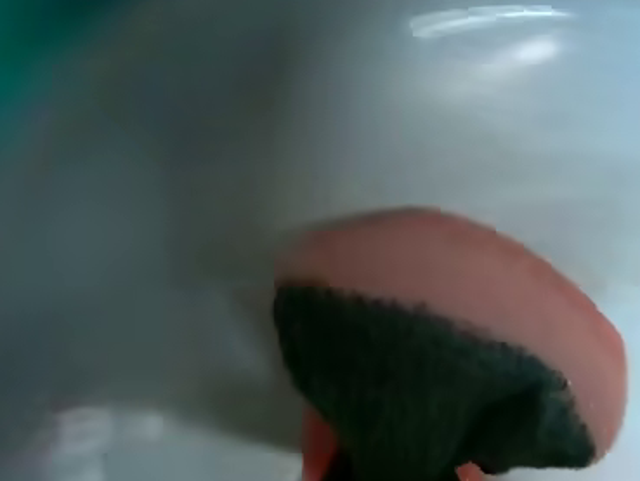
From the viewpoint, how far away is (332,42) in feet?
0.26

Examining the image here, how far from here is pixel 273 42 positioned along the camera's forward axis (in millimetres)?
78

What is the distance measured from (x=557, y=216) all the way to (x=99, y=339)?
7.4cm

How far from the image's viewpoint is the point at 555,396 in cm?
9.2

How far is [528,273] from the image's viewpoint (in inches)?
3.48

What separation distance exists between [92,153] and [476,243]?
5.7 cm

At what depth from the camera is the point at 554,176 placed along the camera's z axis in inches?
3.32

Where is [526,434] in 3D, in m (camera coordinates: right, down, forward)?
(0.036, 0.034, 0.093)

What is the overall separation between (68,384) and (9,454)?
0.053 ft

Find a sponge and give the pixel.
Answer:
(436, 353)

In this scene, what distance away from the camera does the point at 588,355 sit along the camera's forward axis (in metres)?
0.09

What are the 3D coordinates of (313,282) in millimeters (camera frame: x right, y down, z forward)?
(-1, 6, 87)

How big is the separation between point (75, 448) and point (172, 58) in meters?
0.06

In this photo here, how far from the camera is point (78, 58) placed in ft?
0.26

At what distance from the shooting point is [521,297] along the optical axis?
0.290ft
